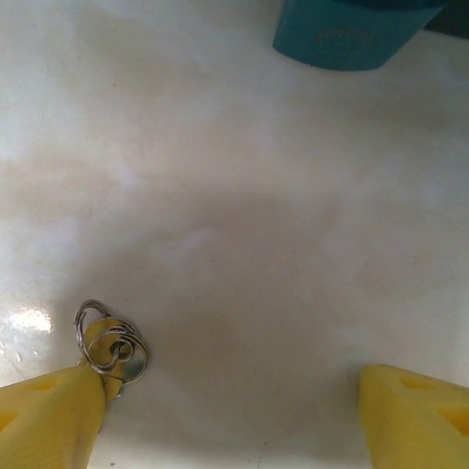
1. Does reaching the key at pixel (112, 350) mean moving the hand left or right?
Left.
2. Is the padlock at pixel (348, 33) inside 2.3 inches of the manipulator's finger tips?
No.
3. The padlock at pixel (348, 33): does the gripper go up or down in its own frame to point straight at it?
Up.
